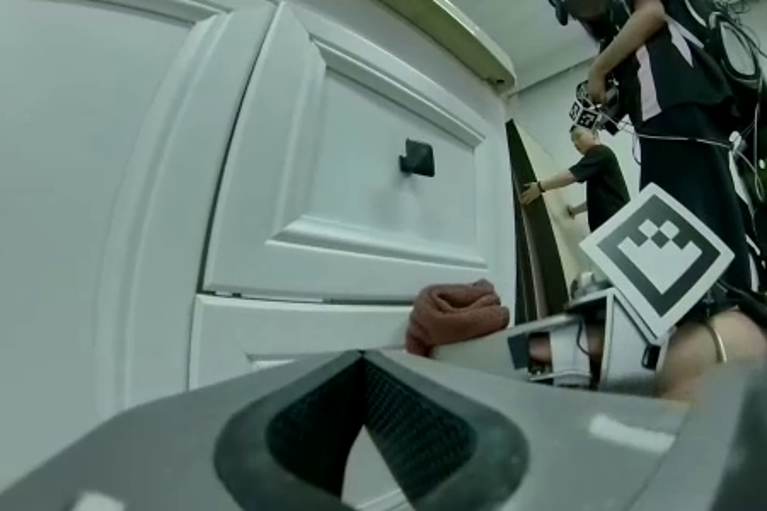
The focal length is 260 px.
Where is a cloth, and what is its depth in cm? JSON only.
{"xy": [457, 317], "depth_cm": 15.9}
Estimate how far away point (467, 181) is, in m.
0.267
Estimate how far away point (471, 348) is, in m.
0.151
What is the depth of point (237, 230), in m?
0.135
